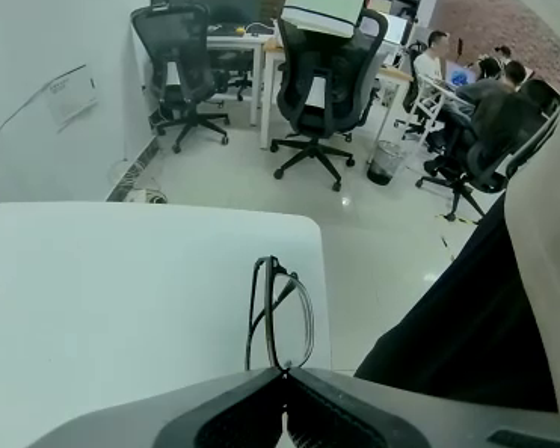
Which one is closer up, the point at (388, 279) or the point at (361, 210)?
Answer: The point at (388, 279), I think.
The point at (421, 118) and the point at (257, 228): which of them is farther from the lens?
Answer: The point at (421, 118) is deeper.
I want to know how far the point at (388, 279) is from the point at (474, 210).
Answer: Looks like 1.35 meters.
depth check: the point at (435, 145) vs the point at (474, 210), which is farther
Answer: The more distant is the point at (435, 145).
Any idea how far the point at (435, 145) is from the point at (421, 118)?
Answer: Roughly 0.38 meters.
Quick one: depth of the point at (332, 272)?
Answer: I'd estimate 1.12 meters.
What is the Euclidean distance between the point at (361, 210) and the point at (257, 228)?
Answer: Straight line: 1.37 meters.
